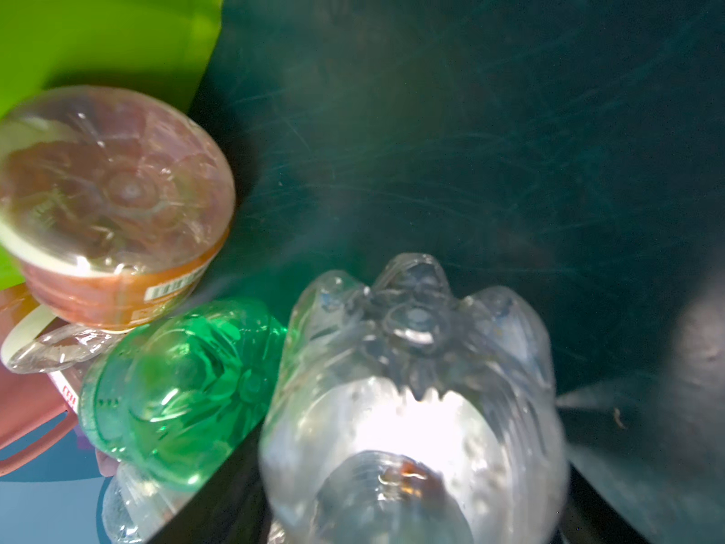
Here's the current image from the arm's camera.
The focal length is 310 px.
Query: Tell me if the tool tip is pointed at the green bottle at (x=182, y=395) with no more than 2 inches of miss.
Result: No
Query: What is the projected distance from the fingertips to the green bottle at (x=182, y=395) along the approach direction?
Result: The approach-axis offset between the TCP and the green bottle at (x=182, y=395) is 0.006 meters.
